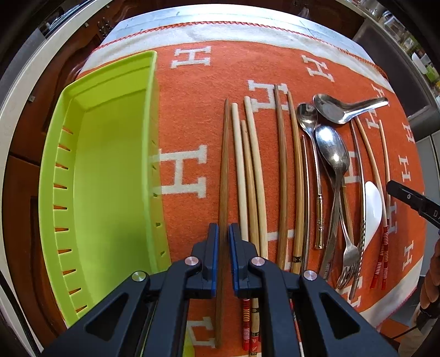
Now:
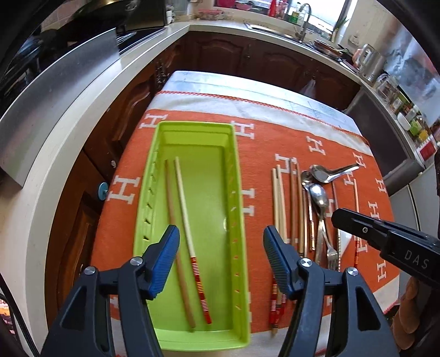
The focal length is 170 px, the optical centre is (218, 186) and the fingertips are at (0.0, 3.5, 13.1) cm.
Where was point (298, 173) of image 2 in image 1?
[291, 109]
